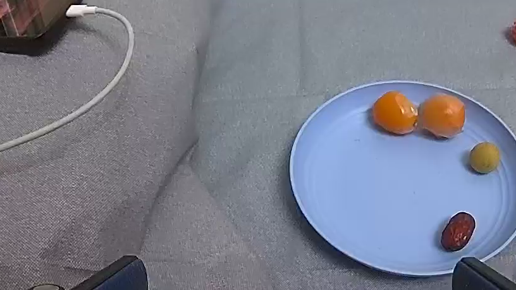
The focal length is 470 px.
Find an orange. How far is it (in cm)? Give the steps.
Position in the image: (396, 114)
Edge pixels: (379, 98), (412, 131)
Size in the image = √((412 - 379)² + (131 - 98)²) = 47 px
Physical size ≈ 4.2 cm
Depth = focal length × physical size / size in the image = 470 × 4.2 / 47 = 42.0 cm
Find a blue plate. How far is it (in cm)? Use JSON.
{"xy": [378, 194], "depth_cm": 38.1}
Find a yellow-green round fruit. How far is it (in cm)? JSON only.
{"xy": [483, 157], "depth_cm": 38.2}
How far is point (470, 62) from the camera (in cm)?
48.8
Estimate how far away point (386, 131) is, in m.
0.423
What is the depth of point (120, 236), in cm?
26.5
